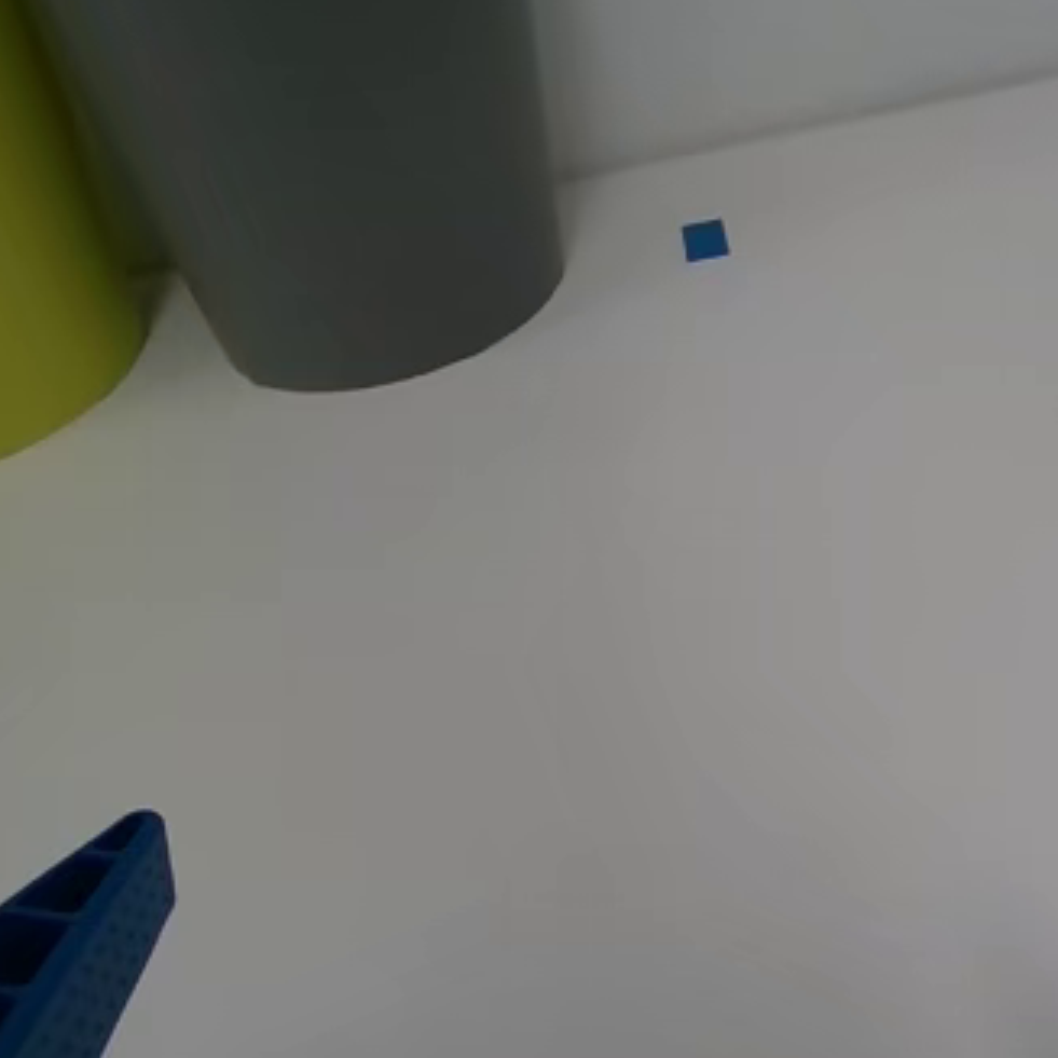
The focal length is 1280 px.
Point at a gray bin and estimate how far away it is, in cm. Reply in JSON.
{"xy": [312, 24], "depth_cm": 44.3}
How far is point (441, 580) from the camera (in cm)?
41.8
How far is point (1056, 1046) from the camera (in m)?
0.243
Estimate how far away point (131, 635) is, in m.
0.432
